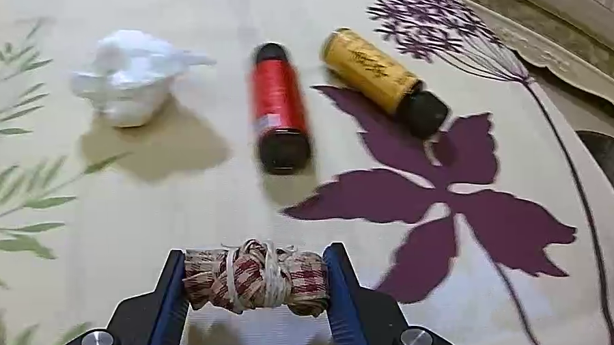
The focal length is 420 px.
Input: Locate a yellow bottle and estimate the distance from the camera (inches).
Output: column 384, row 82, 7.5 inches
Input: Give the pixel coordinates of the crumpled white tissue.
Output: column 134, row 85
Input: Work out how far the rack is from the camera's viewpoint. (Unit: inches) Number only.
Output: Not in frame
